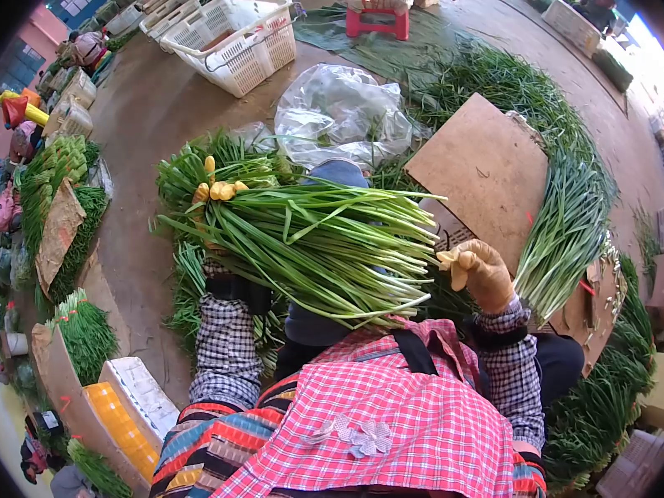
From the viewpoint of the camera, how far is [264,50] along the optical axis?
84.9 cm

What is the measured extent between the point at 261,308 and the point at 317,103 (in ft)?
3.070

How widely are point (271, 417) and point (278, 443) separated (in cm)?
2.7

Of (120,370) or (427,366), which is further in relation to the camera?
(120,370)

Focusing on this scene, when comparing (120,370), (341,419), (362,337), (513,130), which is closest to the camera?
(341,419)

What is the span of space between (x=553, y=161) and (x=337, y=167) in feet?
1.886

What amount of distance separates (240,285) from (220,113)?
1047 millimetres

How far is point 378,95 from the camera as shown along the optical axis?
0.864 meters

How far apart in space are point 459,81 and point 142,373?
2.054 meters

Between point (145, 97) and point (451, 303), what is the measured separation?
1976 millimetres

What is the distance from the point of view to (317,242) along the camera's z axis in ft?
1.102

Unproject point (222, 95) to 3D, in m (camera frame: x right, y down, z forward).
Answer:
(-0.544, -0.771, 1.015)

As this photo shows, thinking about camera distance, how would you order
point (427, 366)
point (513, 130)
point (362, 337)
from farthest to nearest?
1. point (513, 130)
2. point (362, 337)
3. point (427, 366)

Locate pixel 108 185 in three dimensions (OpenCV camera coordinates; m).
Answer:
(-1.360, -0.403, 1.061)

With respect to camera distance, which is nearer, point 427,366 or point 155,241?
point 427,366

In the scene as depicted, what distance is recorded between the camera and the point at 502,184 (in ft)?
1.504

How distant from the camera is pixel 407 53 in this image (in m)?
1.005

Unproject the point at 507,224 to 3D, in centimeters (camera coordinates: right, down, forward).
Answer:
(37.4, -5.6, 44.8)

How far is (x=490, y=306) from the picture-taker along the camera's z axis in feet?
1.018

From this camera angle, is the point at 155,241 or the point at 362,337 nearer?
the point at 362,337

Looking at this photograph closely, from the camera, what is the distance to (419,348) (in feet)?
0.979

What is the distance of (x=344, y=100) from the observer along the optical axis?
37.63 inches

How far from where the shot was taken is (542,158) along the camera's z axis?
1.491ft
